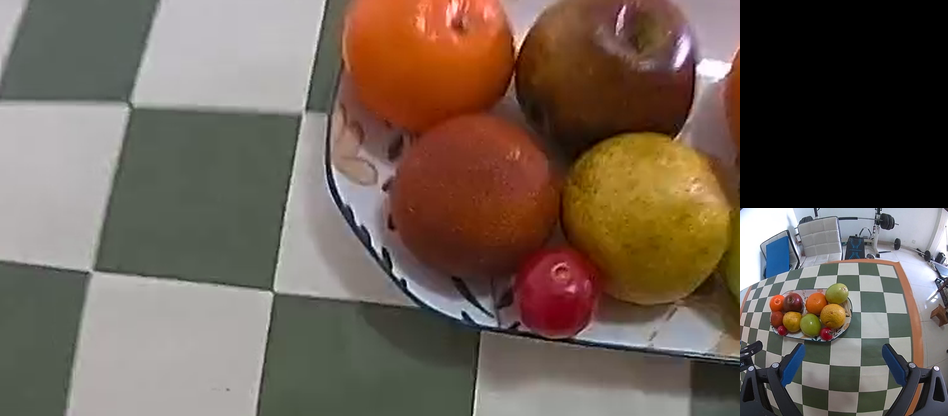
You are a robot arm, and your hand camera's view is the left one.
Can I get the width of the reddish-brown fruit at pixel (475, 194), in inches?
Just about 2.1 in.
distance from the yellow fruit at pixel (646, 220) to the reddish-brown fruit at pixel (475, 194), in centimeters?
5.3 cm or so.
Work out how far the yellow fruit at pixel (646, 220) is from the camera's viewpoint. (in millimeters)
229 mm or so.
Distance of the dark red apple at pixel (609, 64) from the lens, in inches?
That's 9.5 in.
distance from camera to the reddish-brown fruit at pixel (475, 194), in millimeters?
It's 238 mm away.
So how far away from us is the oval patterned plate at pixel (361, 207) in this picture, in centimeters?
27.2 cm, roughly.
